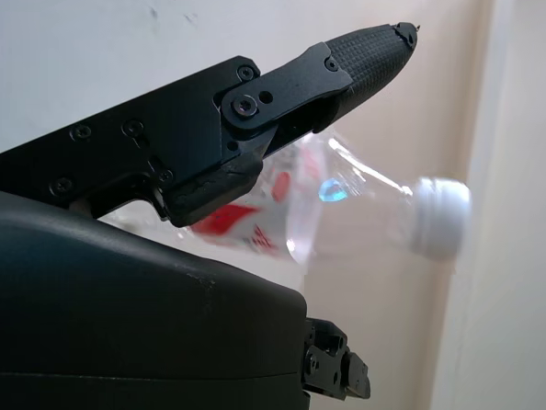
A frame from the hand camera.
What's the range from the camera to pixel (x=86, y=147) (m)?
0.070m.
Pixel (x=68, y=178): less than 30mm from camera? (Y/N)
N.
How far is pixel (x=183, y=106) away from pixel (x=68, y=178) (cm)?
2.7cm.
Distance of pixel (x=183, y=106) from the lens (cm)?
7.7cm.
